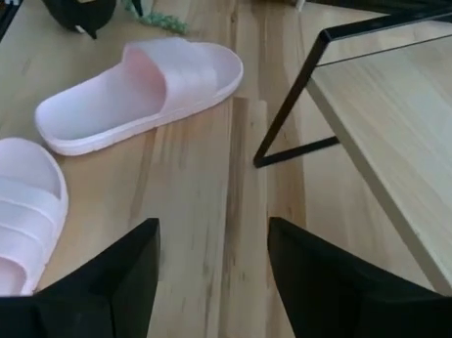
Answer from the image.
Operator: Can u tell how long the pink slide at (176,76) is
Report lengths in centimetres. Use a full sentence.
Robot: Tip to tip, the pink slide at (176,76) measures about 25.0 cm.
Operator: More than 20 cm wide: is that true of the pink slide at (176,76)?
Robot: nope
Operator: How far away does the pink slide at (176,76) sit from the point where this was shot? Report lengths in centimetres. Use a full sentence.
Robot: The distance from the camera to the pink slide at (176,76) is 33.7 cm.
